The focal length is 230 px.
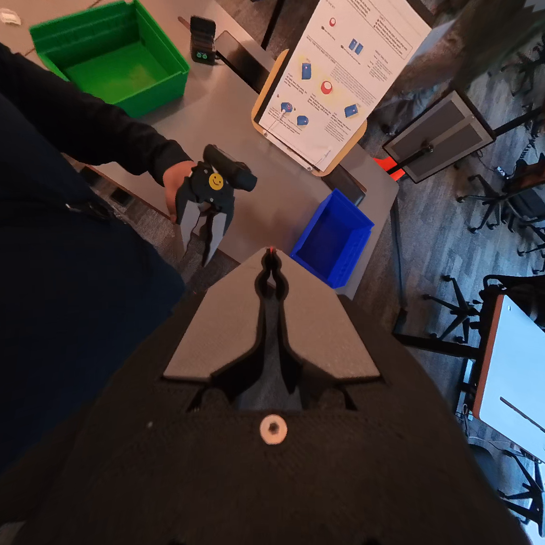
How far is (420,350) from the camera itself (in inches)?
82.88

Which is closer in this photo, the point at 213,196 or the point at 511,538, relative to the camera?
the point at 511,538

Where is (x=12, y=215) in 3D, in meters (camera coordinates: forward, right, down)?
(0.192, -0.218, -0.048)

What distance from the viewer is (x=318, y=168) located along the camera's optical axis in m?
0.852

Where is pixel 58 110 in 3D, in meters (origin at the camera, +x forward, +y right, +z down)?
(0.322, -0.302, -0.228)

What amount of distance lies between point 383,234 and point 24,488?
8.095 feet

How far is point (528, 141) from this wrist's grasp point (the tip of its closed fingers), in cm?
536.9

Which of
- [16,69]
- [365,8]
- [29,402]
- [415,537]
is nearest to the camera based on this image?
[415,537]

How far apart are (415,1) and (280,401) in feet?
6.149

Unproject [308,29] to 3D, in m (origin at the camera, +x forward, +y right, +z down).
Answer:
(0.612, 0.096, -0.650)

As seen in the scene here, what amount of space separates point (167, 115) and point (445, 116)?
0.998 metres

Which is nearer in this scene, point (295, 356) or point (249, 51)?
point (295, 356)

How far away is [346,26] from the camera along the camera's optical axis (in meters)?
0.607

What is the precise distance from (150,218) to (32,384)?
1355mm

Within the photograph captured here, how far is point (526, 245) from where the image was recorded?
10.071 ft

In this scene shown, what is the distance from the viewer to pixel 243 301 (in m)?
0.092

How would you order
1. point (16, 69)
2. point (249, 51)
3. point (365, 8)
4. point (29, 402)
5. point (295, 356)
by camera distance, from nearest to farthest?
1. point (295, 356)
2. point (29, 402)
3. point (16, 69)
4. point (365, 8)
5. point (249, 51)

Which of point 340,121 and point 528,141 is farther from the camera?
point 528,141

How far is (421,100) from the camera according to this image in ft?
8.161

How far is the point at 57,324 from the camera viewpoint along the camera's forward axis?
0.213 m

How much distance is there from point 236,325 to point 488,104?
4.754 metres

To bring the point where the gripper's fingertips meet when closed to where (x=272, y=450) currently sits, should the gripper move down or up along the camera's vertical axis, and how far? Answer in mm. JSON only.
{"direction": "down", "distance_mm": 50}

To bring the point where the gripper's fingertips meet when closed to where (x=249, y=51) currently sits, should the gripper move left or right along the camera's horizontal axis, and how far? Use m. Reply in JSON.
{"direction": "left", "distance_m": 0.085}

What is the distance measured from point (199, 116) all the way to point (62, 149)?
52.3 centimetres

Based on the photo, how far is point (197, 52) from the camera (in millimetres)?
737

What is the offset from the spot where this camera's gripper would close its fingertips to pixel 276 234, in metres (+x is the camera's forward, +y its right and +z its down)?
(0.671, 0.015, -0.122)

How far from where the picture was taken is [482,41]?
130.8 cm
